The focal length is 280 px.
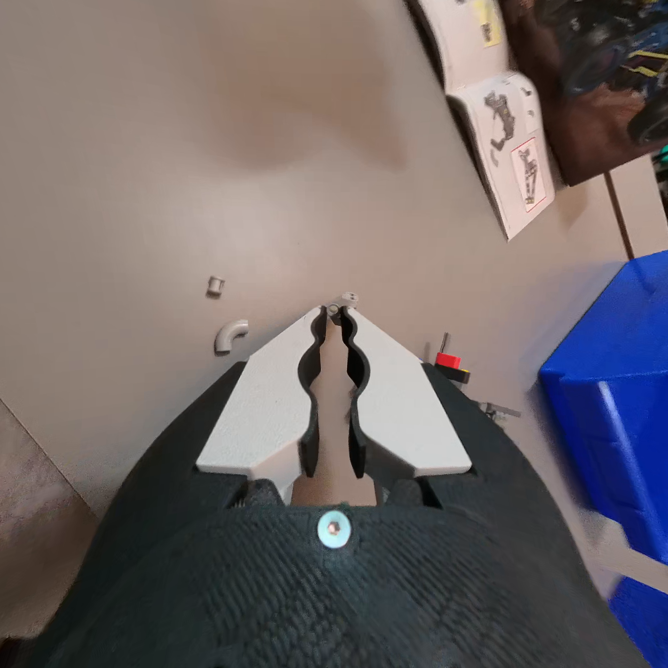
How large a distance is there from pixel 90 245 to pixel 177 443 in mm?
111

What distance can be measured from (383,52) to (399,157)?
76 millimetres

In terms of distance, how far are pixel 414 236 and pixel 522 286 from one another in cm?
13.6

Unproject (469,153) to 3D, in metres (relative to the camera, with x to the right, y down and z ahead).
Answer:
(0.118, -0.156, 0.243)

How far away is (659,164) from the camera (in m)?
1.627

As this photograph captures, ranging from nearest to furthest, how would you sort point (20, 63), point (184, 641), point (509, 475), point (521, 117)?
point (184, 641), point (509, 475), point (20, 63), point (521, 117)

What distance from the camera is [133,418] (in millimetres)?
128

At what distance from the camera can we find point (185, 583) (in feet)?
0.142

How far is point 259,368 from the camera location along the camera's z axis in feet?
0.301

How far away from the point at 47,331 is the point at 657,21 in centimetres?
44.5

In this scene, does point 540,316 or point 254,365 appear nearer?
point 254,365

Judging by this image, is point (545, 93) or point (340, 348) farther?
point (545, 93)

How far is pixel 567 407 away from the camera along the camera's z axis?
0.259 metres

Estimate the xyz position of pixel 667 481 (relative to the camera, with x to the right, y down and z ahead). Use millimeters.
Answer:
(357, 158, 300)

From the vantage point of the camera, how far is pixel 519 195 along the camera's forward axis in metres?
0.269

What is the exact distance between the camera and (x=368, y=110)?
0.196 m

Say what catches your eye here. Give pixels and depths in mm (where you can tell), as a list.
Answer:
- small grey connector (347,299)
- short grey sleeve (215,285): 140 mm

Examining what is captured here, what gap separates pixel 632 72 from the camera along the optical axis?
235 millimetres
